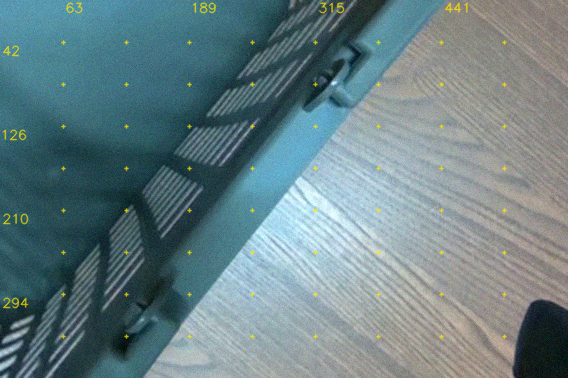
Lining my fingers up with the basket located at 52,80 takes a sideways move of twelve centimetres to the left.
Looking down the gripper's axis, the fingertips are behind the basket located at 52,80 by thirty-four centimetres.
